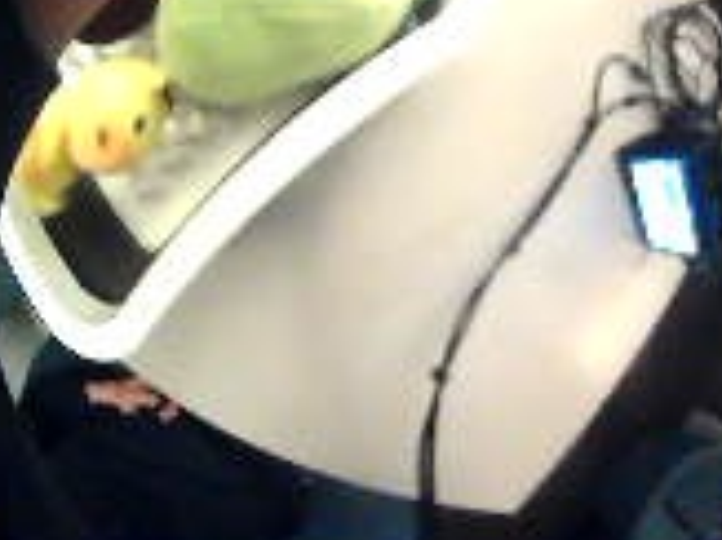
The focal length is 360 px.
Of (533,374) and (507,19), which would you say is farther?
(533,374)

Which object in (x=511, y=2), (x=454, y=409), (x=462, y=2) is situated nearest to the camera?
(x=462, y=2)

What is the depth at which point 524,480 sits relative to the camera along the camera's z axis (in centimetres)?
39.3

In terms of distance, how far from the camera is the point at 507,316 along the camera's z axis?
0.319 m

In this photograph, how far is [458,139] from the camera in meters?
0.266

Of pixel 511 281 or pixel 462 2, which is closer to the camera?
pixel 462 2

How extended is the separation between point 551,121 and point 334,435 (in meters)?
0.349

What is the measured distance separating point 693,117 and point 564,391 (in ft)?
1.158

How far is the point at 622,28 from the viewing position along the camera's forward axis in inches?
9.65

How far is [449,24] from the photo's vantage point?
0.454ft

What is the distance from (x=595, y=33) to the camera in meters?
0.246

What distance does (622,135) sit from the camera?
0.279 metres

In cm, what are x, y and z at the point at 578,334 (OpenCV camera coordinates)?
(22.3, 7.9, 33.9)

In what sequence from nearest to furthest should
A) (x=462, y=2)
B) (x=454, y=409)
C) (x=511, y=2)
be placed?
(x=462, y=2), (x=511, y=2), (x=454, y=409)

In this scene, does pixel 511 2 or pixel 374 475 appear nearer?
pixel 511 2

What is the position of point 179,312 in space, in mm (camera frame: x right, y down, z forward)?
(-147, 39, 276)

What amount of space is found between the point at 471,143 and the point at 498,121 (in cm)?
3.2

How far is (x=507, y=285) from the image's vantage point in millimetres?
310

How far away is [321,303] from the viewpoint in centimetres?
29.0

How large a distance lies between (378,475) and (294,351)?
0.162 metres

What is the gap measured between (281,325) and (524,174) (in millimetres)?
239

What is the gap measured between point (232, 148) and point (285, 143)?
98 millimetres

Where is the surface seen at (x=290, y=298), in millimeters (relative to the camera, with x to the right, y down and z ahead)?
(-56, 23, 286)
